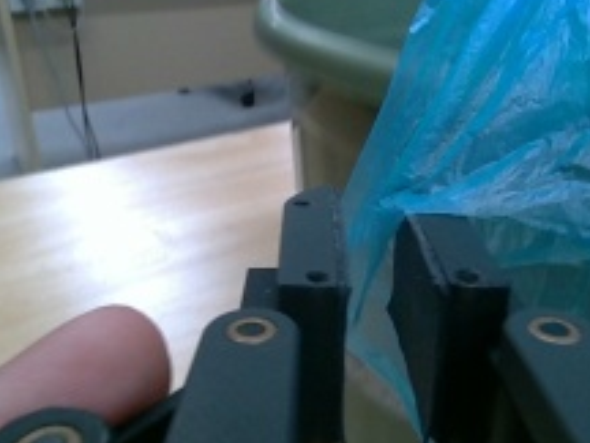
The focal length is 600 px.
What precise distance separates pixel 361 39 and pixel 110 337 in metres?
0.228

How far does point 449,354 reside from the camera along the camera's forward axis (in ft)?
0.265

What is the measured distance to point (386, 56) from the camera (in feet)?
0.449

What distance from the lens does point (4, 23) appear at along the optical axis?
1.464m

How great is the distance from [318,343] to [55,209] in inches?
17.55

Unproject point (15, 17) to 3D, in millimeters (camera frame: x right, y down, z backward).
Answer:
(-692, -505, -1471)

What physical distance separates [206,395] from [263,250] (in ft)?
1.211

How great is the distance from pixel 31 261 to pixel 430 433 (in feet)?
1.273

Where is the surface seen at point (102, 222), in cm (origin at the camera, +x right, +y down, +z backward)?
(-14.8, 0.1, -46.3)

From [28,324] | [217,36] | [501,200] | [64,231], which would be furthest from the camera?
[217,36]

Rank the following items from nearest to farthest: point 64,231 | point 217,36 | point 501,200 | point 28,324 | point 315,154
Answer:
point 501,200 < point 315,154 < point 28,324 < point 64,231 < point 217,36

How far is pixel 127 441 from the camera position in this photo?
70mm

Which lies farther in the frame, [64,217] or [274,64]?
[274,64]

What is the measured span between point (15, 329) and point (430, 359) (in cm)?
33.0

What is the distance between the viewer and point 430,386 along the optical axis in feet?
0.280

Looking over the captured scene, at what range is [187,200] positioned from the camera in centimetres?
49.6

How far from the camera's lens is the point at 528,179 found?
107 mm

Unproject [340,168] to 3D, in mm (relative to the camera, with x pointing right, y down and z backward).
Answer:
(13, -15, -171)

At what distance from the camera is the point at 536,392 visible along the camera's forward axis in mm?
64

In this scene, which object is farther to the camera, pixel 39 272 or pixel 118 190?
pixel 118 190

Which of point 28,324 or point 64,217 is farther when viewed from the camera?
point 64,217

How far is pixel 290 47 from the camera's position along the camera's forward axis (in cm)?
15.7

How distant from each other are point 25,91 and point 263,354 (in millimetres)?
1691
